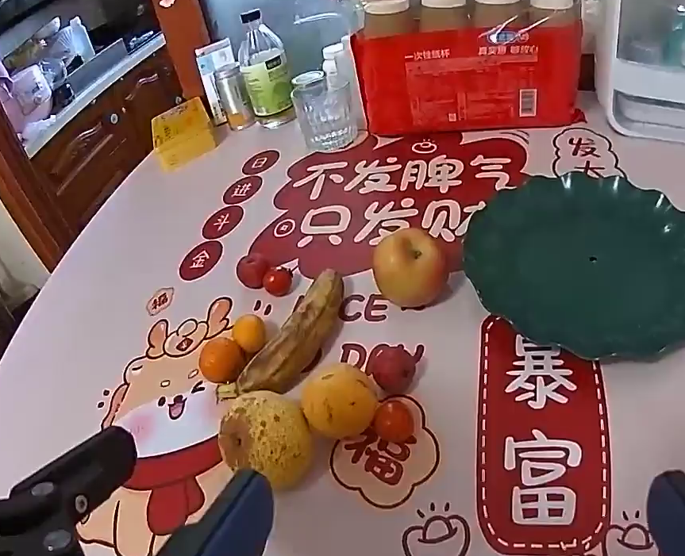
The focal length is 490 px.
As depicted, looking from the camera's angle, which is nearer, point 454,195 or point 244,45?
point 454,195

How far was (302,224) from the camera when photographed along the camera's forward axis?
1.825 ft

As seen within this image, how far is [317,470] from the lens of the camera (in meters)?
0.337

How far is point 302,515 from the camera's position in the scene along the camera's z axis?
0.315m

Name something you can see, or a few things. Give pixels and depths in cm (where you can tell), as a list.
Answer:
- spotted pear (266, 439): 30.5 cm
- browned banana (294, 335): 39.2 cm
- empty dark green scalloped plate (590, 264): 39.7 cm
- glass (324, 113)
- yellow box (185, 133): 75.1 cm
- apple (411, 268): 39.1 cm

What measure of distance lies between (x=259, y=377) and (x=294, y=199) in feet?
0.913

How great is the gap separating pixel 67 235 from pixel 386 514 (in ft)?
4.778

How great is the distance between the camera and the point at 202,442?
1.250 ft

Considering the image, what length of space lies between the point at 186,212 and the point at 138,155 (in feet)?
4.331

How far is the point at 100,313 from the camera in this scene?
549 mm

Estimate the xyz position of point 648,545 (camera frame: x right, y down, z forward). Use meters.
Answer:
(0.189, 0.171, 0.228)

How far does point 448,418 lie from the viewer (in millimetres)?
339

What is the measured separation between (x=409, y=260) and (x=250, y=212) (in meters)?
0.281

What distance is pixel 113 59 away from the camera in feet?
5.352

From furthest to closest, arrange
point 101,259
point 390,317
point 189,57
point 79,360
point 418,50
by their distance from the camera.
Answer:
point 189,57
point 101,259
point 418,50
point 79,360
point 390,317

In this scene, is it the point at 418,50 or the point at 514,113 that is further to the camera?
the point at 514,113

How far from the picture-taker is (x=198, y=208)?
2.126 ft

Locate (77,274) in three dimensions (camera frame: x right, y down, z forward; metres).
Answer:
(-0.390, -0.016, 0.633)
